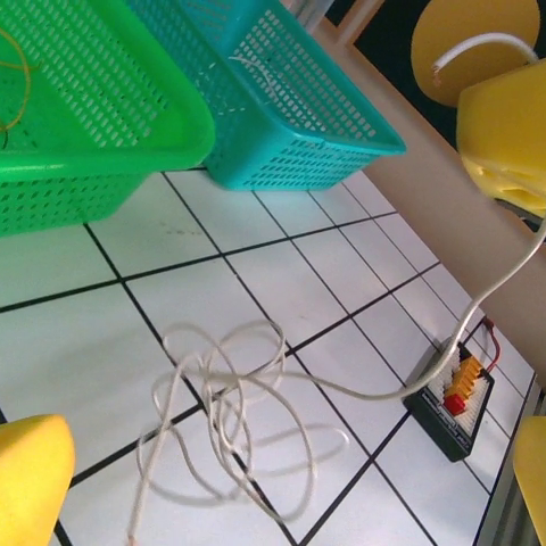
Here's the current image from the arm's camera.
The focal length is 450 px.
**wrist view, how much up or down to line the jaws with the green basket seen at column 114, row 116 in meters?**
up by 0.030

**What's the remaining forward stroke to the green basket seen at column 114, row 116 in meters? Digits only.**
0.284

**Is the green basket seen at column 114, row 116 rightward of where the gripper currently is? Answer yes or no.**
No.

